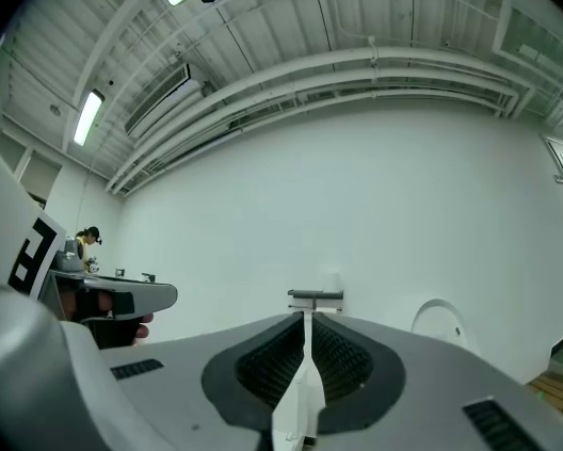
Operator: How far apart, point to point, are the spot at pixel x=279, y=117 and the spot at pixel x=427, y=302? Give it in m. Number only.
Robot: 1.84
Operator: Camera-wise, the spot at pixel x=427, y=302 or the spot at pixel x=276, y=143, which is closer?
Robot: spot at pixel x=427, y=302
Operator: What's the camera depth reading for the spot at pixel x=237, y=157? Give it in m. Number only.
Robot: 1.51
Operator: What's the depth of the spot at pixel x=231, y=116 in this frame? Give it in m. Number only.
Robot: 1.51
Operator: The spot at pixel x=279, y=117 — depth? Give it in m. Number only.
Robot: 1.42
